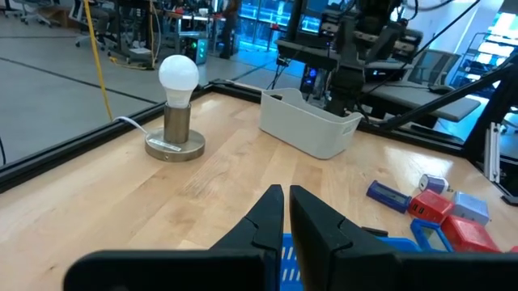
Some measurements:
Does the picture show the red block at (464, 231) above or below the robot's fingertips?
below
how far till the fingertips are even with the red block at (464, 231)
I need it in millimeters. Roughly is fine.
189
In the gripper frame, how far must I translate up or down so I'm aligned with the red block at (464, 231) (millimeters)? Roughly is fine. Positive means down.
165
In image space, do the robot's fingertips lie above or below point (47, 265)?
above
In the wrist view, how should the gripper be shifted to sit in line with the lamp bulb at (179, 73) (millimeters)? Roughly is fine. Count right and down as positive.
[-130, -28]
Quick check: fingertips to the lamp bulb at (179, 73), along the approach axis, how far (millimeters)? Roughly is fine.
297
